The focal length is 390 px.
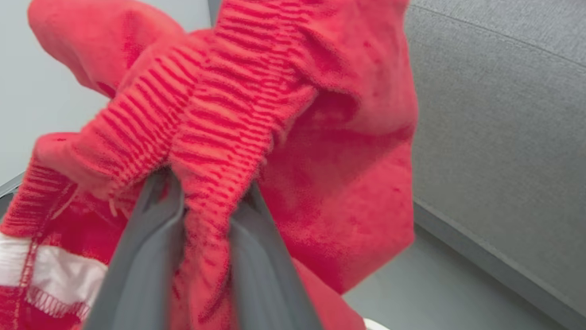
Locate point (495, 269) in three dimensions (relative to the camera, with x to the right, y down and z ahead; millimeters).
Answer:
(227, 118, 507)

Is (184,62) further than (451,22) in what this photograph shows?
No

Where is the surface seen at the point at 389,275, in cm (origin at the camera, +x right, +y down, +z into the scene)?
(12.9, 15.1, 59.1)

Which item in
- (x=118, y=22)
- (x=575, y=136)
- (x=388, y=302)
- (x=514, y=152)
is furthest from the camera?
(x=388, y=302)

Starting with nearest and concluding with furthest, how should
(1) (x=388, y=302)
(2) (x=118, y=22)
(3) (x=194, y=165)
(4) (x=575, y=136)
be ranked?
(3) (x=194, y=165), (2) (x=118, y=22), (4) (x=575, y=136), (1) (x=388, y=302)

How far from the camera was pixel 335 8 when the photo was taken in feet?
0.27

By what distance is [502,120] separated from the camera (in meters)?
0.38

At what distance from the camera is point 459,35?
0.39m

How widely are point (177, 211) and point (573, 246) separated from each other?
42.9cm

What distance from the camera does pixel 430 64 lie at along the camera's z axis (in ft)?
1.33

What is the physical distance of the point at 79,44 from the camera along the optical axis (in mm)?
99

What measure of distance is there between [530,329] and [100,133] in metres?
0.61

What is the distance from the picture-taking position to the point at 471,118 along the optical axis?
1.319 ft

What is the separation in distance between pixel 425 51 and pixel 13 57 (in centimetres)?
51.0

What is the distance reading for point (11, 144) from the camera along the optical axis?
0.52 m

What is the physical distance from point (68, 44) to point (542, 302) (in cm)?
53.8

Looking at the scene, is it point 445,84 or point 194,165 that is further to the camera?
point 445,84

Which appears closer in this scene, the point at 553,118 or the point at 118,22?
the point at 118,22

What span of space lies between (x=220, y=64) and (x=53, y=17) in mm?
66

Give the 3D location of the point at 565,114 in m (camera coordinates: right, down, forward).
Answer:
(0.216, -0.042, 0.352)

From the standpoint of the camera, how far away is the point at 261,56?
7.9 cm

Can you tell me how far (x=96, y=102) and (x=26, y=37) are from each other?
16.6cm

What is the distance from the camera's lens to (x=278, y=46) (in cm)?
8.0
